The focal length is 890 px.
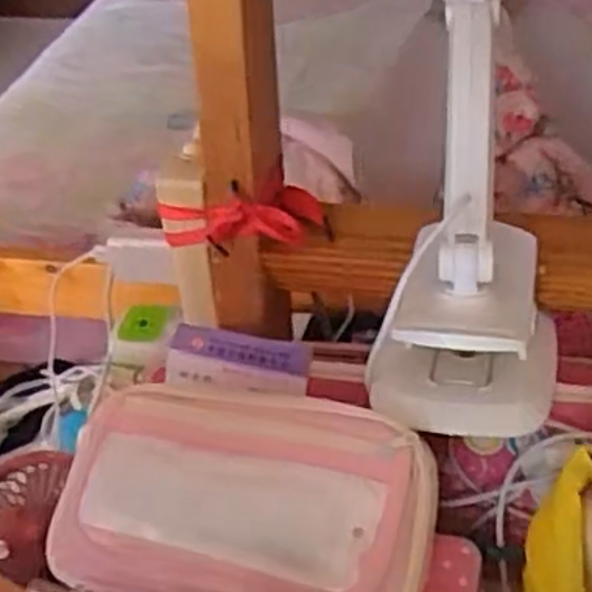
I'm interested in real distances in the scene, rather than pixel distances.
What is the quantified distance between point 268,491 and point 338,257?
0.585 ft

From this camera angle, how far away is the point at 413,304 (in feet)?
1.682

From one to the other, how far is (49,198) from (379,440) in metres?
1.029

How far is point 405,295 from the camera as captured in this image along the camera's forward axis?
51.4 centimetres

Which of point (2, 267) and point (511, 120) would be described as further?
point (511, 120)

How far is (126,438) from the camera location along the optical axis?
0.520 metres

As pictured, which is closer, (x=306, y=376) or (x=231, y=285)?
(x=306, y=376)

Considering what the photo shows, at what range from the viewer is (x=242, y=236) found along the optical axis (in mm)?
595

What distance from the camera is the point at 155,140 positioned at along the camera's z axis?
1.526 m

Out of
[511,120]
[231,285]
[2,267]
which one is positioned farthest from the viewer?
[511,120]

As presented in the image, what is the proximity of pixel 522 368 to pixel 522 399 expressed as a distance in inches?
1.21

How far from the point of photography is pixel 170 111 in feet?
5.438

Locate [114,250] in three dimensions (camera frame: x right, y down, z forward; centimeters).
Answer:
(-12.7, -3.4, 65.1)

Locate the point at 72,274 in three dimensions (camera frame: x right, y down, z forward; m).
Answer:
(-0.228, -0.024, 0.958)

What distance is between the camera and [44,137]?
1.559 meters

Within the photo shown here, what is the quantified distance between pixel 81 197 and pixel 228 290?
31.70 inches

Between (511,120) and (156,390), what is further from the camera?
(511,120)

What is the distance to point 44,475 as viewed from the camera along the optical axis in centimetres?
58.7

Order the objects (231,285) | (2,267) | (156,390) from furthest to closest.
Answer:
(2,267) → (231,285) → (156,390)

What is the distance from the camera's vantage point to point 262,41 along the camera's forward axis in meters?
0.562

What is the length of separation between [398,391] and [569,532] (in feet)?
0.422

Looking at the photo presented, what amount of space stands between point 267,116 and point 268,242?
87 mm

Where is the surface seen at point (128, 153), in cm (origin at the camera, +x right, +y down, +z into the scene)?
(-26.5, -23.1, 146.2)
